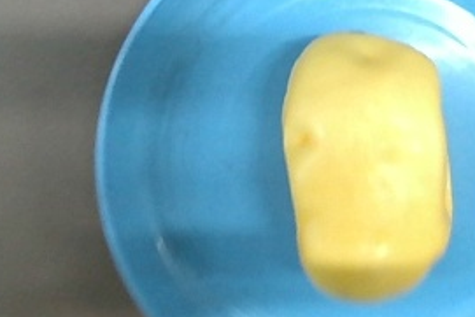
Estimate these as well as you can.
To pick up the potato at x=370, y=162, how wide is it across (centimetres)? ~5.2 cm.
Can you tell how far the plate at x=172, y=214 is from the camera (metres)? ~0.258 m.
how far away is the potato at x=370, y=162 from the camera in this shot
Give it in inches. ~8.4 in.
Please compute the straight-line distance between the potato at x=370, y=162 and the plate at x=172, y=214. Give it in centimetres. ~8.8 cm.
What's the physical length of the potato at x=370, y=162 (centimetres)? ~8.9 cm.
